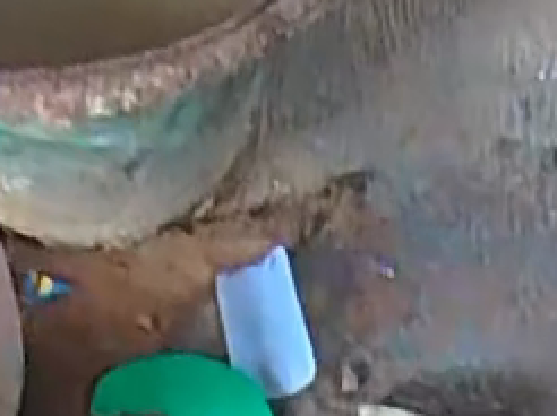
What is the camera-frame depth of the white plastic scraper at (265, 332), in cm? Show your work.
Edge pixels: (245, 264), (282, 400)
True span parallel to the image plane ≈ 6.9 cm
Span in the image = sqrt((282 - 245)^2 + (400 - 264)^2) = 141 px
Focal length ≈ 1300 px
Depth = focal length * true span / span in the image = 1300 * 6.9 / 141 = 63.6 cm
